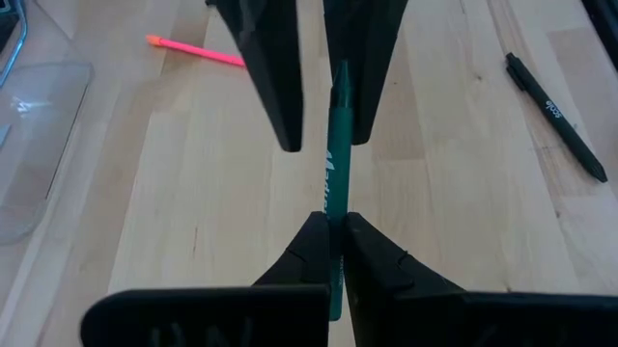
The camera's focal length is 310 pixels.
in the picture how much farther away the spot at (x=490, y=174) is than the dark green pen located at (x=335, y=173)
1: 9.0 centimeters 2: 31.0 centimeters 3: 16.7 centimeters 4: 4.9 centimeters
3: 16.7 centimeters

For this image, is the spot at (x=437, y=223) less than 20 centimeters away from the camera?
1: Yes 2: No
2: No

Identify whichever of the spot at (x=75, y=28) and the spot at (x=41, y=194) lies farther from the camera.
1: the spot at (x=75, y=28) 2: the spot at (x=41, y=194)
1: the spot at (x=75, y=28)

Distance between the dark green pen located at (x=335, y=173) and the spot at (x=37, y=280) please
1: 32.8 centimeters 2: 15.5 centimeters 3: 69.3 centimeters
1: 32.8 centimeters

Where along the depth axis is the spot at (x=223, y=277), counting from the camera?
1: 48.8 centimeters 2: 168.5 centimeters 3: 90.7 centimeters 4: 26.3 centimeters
4: 26.3 centimeters

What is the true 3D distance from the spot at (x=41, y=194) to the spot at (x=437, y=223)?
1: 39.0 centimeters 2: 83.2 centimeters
1: 39.0 centimeters

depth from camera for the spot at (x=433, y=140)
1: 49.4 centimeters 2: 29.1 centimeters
2: 29.1 centimeters

